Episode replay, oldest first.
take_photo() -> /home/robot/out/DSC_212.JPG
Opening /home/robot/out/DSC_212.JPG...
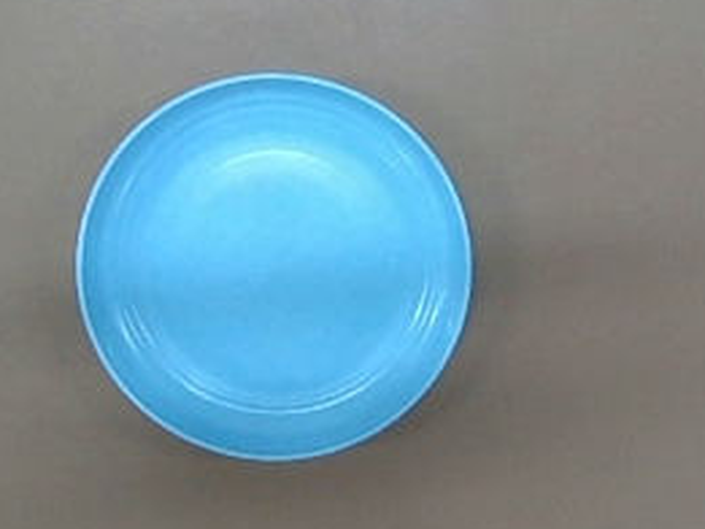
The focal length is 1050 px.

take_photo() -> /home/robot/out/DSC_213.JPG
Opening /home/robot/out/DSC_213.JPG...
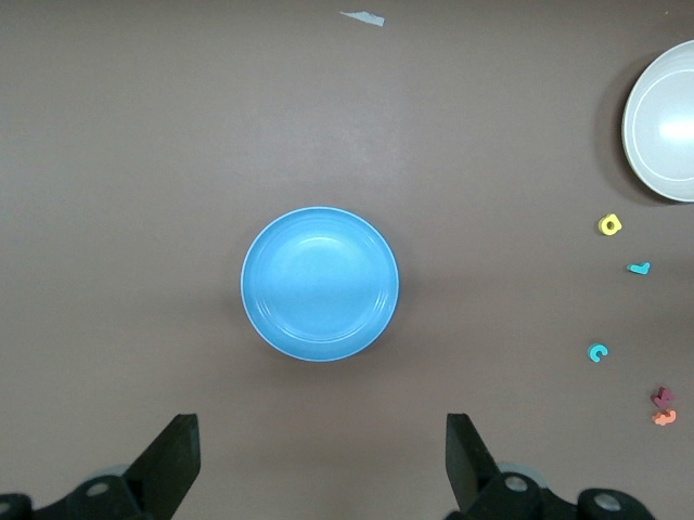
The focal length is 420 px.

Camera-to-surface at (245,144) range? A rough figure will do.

About 52 centimeters.

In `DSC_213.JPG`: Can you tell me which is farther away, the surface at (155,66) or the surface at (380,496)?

The surface at (380,496).

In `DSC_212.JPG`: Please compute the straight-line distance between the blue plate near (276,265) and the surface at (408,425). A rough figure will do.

About 11 centimeters.

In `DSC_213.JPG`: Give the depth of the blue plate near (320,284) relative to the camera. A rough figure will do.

About 55 centimeters.

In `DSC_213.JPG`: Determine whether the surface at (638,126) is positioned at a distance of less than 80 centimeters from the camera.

Yes.

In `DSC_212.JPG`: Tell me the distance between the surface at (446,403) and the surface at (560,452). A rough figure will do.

About 7 centimeters.

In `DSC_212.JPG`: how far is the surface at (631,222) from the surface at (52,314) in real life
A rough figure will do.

About 31 centimeters.

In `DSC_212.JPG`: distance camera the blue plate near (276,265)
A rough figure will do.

About 55 centimeters.

